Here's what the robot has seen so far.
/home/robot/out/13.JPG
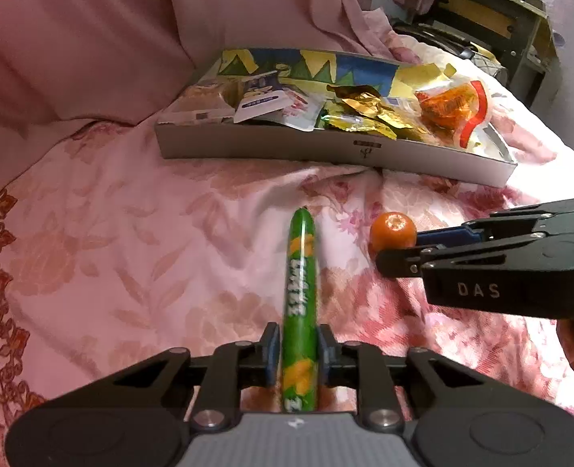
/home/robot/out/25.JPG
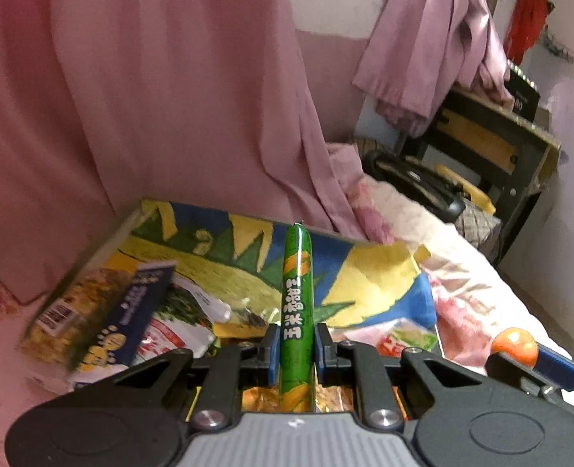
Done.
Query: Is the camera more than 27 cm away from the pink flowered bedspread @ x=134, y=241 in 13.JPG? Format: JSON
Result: {"estimate": false}
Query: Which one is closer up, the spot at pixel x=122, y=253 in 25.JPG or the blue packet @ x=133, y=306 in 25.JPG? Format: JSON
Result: {"estimate": "blue packet @ x=133, y=306 in 25.JPG"}
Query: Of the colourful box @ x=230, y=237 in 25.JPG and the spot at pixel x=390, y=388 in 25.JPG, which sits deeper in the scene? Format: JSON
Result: {"estimate": "colourful box @ x=230, y=237 in 25.JPG"}
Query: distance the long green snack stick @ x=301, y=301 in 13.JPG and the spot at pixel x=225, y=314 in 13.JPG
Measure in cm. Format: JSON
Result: {"estimate_cm": 4.6}
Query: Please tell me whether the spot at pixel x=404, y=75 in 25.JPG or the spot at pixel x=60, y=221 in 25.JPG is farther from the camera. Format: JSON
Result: {"estimate": "spot at pixel x=404, y=75 in 25.JPG"}
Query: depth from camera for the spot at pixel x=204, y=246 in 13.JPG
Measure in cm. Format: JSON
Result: {"estimate_cm": 19.5}
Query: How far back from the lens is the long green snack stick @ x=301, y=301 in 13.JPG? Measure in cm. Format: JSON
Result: {"estimate_cm": 15.5}
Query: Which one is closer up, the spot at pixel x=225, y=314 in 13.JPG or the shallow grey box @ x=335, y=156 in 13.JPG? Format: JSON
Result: {"estimate": "spot at pixel x=225, y=314 in 13.JPG"}
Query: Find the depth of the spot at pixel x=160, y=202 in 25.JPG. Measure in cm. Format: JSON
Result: {"estimate_cm": 35.7}
